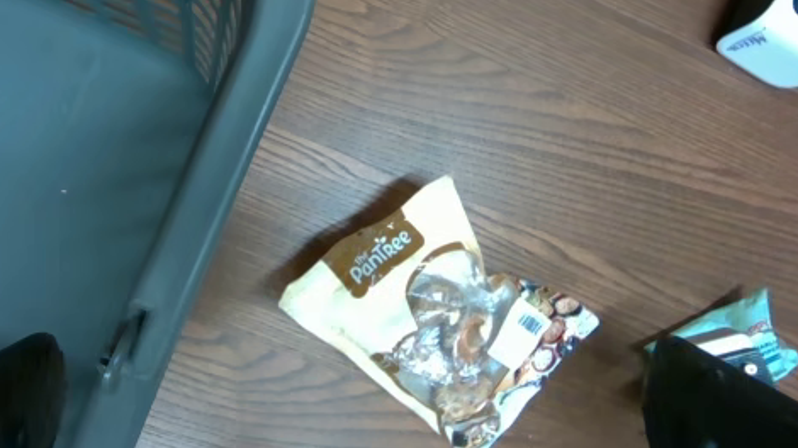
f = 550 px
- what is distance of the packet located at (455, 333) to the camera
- It's roughly 41.7 cm from the lens.
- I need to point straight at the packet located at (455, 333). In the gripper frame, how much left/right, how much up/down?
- Go 8.2 cm to the right and 22.2 cm down.
